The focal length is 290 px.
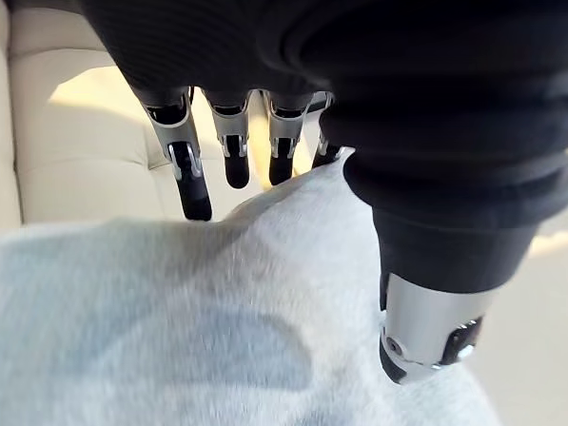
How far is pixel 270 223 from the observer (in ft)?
0.464

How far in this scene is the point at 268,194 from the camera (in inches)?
5.89

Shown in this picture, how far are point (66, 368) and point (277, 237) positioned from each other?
0.325 ft

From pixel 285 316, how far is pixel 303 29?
0.112 metres

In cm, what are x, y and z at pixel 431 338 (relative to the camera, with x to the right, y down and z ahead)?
(4.4, 3.8, 8.3)

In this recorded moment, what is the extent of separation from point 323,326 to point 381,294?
0.049 meters

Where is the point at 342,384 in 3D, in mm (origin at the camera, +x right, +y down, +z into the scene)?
(26, 76, 124)

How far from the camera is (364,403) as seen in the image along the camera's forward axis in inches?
4.76

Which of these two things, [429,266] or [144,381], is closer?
[429,266]

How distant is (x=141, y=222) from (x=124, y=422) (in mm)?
80

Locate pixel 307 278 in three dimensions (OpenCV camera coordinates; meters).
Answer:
(0.012, 0.032, 0.137)

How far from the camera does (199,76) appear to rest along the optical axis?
0.286ft

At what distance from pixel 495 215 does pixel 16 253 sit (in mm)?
175

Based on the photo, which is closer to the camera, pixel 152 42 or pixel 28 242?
pixel 152 42

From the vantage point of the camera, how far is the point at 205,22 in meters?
0.066

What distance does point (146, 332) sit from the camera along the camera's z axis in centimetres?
12.3

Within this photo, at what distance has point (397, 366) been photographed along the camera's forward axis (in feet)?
0.322

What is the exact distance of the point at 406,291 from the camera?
79 millimetres

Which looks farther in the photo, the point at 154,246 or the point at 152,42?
the point at 154,246

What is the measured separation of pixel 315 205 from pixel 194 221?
5.9 centimetres

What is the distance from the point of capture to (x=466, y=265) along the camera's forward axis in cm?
6.6
